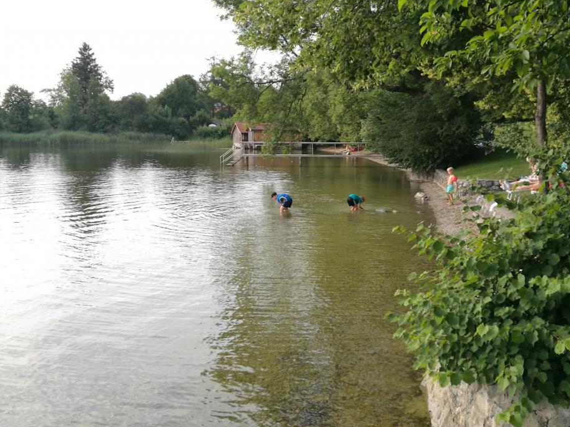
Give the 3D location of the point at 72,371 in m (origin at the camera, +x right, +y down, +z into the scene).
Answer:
(-2.72, 2.03, 7.38)

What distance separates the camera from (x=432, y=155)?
3095 centimetres

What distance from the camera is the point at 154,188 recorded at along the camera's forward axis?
94.0 ft

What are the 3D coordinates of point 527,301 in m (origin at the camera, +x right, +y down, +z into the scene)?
(1.82, 0.66, 4.22)

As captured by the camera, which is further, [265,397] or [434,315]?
[265,397]

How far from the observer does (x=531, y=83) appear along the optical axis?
20.1 feet

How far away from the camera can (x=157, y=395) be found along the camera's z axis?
6.68 metres

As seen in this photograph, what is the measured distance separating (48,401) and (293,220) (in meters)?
12.6

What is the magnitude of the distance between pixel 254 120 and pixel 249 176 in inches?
174

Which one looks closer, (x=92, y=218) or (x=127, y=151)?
(x=92, y=218)

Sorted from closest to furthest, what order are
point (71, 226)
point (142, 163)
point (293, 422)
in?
1. point (293, 422)
2. point (71, 226)
3. point (142, 163)

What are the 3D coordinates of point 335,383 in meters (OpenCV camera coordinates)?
(0.61, 2.04, 6.77)

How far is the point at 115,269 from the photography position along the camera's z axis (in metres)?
12.5

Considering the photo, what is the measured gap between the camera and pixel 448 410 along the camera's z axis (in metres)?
5.41

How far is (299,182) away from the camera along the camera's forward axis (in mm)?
31874

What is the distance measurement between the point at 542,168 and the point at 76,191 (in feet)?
82.3

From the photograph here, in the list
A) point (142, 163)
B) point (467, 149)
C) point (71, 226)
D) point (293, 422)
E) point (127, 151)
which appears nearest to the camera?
point (293, 422)

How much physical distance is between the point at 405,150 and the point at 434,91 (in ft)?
12.6

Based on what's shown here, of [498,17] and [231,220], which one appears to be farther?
[231,220]

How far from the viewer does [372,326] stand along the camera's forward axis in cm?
851

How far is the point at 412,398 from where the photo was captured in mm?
6336

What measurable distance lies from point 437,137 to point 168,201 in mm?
15161

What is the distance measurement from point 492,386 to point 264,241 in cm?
1096
